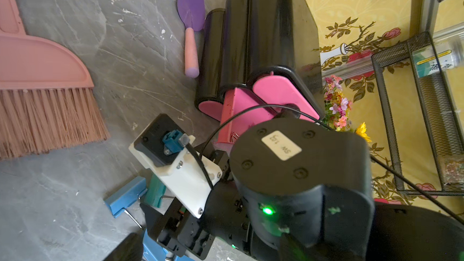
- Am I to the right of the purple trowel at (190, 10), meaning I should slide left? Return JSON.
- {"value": true}
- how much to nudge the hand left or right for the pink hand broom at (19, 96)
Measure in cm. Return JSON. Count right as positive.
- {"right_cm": -18.4}
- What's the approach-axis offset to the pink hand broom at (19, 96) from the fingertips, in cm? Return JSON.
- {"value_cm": 11.2}
